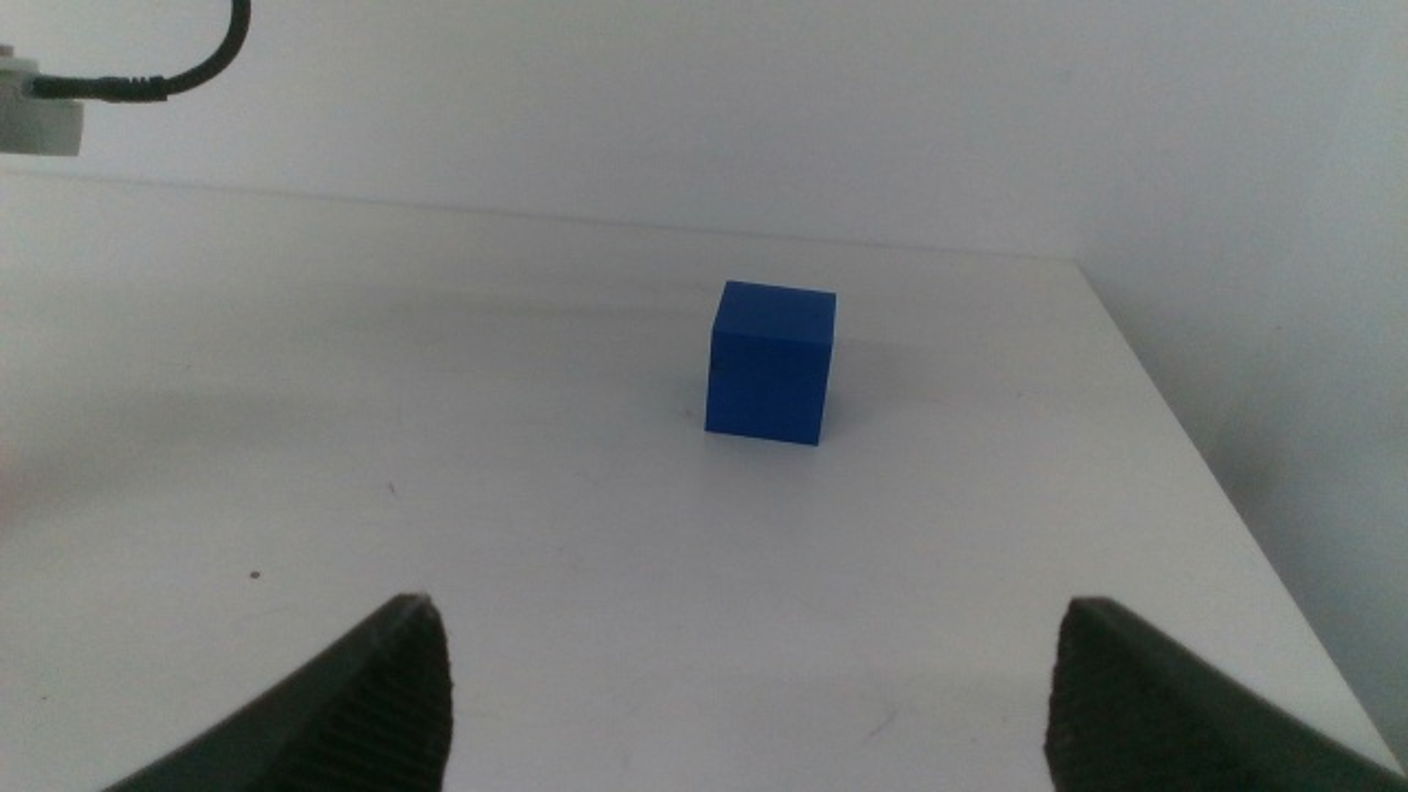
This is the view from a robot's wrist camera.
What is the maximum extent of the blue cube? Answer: 7.2cm
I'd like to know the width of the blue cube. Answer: 5.1cm
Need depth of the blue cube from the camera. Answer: 42.1cm
